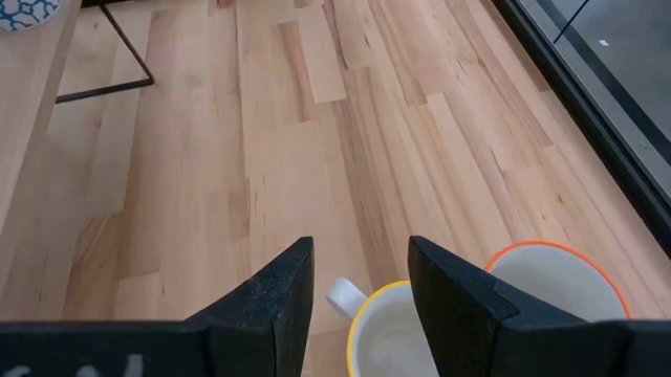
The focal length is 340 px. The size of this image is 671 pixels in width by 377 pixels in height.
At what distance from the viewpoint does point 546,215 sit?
0.343 meters

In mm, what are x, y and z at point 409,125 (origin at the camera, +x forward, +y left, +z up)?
(409, -92, 79)

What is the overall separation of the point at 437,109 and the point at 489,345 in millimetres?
392

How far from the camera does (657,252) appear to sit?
12.56 inches

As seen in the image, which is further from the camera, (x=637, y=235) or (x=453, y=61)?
(x=453, y=61)

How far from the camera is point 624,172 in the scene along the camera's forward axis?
1.129ft

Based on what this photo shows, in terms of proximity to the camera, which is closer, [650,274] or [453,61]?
[650,274]

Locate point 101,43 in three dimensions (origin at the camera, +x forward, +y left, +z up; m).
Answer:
(0.527, 0.363, 0.231)

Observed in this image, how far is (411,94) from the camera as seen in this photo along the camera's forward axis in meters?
0.433

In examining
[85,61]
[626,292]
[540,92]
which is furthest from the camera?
[85,61]

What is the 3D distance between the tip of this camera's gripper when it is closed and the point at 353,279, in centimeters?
22.4

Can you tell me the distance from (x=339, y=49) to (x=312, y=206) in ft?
0.821

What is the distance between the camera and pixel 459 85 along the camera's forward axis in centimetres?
43.6

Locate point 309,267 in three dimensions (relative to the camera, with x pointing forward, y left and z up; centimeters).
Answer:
(9.0, 0.6, -2.0)

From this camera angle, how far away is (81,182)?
0.397m

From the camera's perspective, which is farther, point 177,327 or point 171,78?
point 171,78

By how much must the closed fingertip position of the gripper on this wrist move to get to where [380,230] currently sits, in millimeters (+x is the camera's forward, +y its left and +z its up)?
(236, -37, -22)

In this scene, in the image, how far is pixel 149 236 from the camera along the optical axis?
35.8 cm

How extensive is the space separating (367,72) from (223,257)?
0.298 m

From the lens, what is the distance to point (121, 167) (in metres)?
0.405

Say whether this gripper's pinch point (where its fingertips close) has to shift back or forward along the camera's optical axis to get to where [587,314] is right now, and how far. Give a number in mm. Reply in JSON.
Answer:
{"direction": "forward", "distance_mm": 109}

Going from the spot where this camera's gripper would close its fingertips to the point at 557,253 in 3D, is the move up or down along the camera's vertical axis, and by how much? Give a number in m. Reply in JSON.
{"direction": "down", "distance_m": 0.023}

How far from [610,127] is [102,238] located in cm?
56.2

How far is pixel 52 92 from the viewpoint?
27.2cm

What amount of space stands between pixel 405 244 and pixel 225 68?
0.348 metres

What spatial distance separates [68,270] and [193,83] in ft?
0.897

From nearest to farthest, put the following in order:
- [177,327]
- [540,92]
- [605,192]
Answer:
1. [177,327]
2. [605,192]
3. [540,92]
